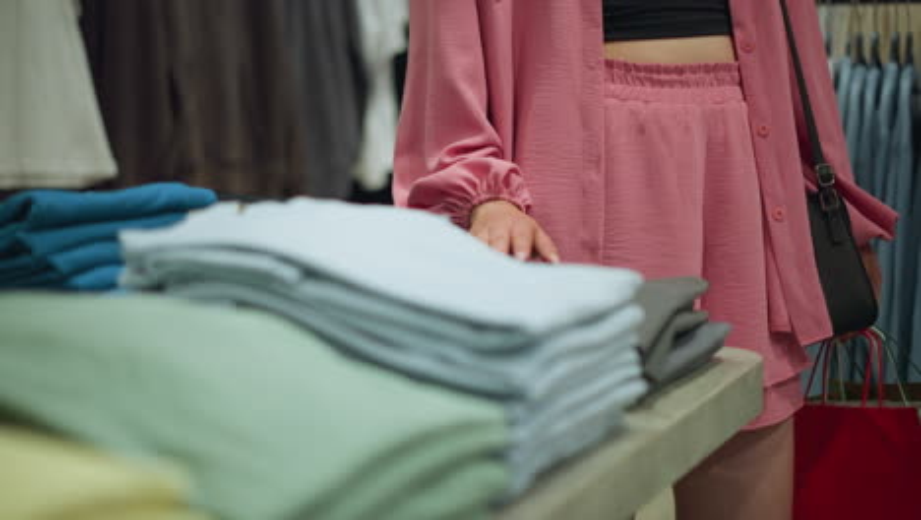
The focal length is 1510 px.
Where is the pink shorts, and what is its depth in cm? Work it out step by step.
Position in the image: (693, 203)
Opposite edges: (638, 65), (780, 420)
Span in pixels = √((780 − 638)² + (420 − 65)²) = 382 px
True span ≈ 44.1 cm
Depth = focal length × true span / span in pixels = 1510 × 44.1 / 382 = 174.3 cm
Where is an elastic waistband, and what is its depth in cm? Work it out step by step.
Position in the image: (674, 81)
Opposite edges: (607, 79), (740, 83)
Span in pixels = √((740 − 607)² + (83 − 79)²) = 133 px
True span ≈ 15.5 cm
Depth = focal length × true span / span in pixels = 1510 × 15.5 / 133 = 176.0 cm
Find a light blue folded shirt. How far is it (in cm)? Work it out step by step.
Position in the image: (406, 262)
Opposite edges: (122, 235), (626, 302)
Span in pixels = √((626 − 122)² + (302 − 235)²) = 508 px
True span ≈ 34.9 cm
Depth = focal length × true span / span in pixels = 1510 × 34.9 / 508 = 103.7 cm
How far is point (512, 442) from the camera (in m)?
0.945
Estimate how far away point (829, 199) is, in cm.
191.6
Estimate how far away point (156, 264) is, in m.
1.080
